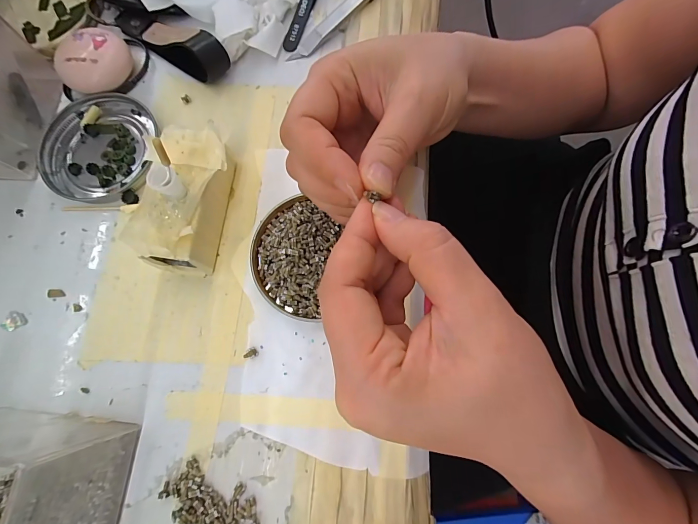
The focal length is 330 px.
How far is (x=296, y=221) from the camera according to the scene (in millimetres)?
202

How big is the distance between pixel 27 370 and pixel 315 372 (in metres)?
0.173

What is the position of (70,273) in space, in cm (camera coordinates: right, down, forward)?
(-17.8, 0.7, 21.3)

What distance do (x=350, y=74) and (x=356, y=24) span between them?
129 mm

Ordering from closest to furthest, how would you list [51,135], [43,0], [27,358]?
[27,358], [51,135], [43,0]

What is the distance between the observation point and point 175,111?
0.240m

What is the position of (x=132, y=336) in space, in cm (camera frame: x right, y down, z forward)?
(-13.0, 4.5, 20.1)

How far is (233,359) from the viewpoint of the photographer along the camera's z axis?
196 mm

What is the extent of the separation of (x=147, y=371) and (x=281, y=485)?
0.331ft

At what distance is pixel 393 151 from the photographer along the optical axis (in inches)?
5.71

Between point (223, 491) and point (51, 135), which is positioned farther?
point (51, 135)

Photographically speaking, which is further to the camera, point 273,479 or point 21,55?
point 21,55

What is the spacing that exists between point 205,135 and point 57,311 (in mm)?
143

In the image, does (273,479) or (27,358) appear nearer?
(273,479)

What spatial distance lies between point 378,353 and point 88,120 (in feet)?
0.860

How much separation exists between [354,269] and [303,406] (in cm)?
10.5

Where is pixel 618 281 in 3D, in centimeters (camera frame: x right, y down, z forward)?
(17.3, 1.3, 21.4)

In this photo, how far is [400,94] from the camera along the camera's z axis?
0.499 feet

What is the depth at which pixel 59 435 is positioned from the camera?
18.5 cm

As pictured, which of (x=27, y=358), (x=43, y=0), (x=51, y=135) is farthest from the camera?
(x=43, y=0)

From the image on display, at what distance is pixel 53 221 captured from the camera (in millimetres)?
221

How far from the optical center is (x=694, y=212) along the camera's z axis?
0.174 meters

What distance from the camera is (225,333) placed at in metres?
0.200
